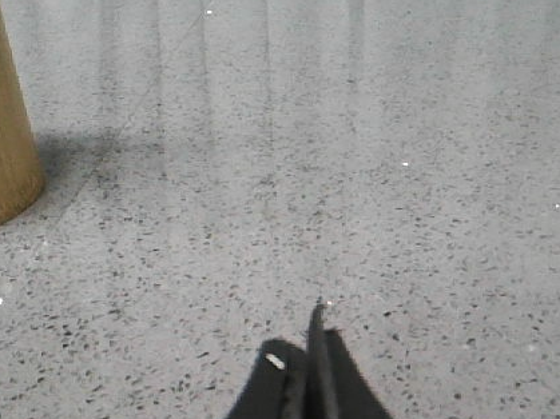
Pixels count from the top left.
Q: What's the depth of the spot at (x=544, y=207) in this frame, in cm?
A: 27.5 centimetres from the camera.
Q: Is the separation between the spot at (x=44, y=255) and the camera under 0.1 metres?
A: No.
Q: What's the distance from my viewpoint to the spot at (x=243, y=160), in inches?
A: 12.6 inches.
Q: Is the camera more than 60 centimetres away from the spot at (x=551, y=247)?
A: No.
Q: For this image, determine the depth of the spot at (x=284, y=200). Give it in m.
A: About 0.287 metres from the camera.
